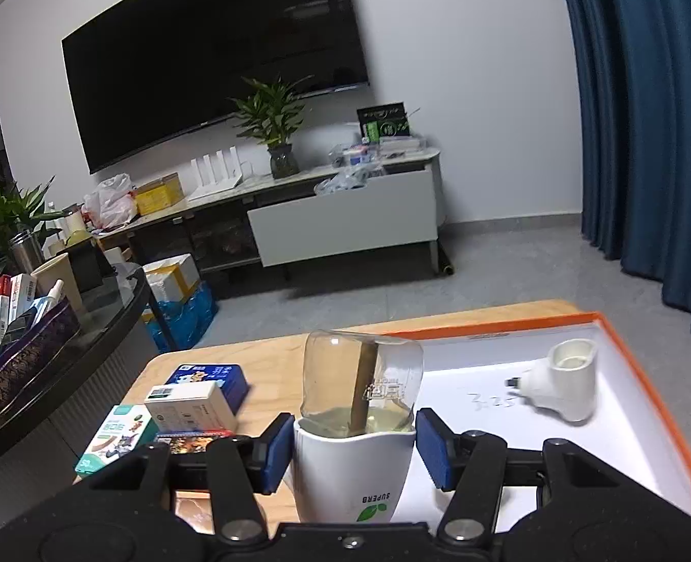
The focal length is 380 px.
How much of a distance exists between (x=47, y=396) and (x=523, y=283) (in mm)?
1341

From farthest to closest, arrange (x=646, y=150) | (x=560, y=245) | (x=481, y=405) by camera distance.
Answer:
(x=560, y=245) → (x=646, y=150) → (x=481, y=405)

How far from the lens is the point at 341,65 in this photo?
4.414 feet

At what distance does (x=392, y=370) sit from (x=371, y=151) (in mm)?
1313

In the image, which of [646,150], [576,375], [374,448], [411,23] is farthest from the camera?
[411,23]

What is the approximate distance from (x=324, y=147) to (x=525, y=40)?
100.2 centimetres

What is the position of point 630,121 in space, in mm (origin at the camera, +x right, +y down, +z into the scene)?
(965, -593, 950)

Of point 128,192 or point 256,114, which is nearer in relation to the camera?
point 256,114

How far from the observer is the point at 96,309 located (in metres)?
0.58

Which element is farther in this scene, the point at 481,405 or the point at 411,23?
the point at 411,23

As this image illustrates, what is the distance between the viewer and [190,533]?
1.91 inches

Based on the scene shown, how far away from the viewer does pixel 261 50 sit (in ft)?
4.32

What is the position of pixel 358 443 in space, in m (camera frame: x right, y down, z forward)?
(0.004, 0.048, 0.106)

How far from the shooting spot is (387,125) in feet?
4.65

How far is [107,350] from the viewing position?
18.67 inches

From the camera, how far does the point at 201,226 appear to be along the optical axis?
4.589 feet

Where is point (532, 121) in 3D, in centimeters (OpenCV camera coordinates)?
(79.0, -71.2, 139.8)

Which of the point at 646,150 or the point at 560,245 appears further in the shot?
the point at 560,245

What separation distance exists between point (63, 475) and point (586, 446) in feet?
2.24

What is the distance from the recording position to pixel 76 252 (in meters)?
0.66

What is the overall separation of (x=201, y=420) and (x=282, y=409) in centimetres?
8.2

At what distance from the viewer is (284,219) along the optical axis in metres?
1.22

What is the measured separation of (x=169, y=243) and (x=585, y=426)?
149.6cm
